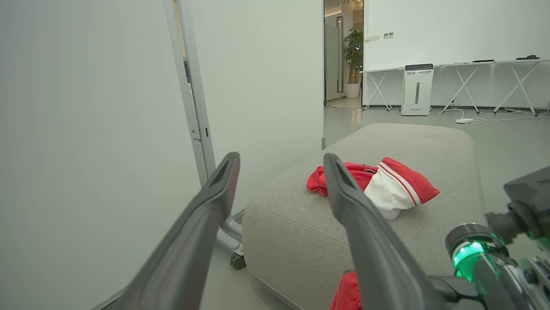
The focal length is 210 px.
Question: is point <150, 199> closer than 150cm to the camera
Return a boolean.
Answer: true

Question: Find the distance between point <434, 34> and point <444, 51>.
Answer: approximately 26cm

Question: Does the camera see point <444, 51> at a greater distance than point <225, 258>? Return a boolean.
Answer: true

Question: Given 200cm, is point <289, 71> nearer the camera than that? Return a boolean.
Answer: true

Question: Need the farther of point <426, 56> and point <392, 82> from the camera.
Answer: point <392, 82>

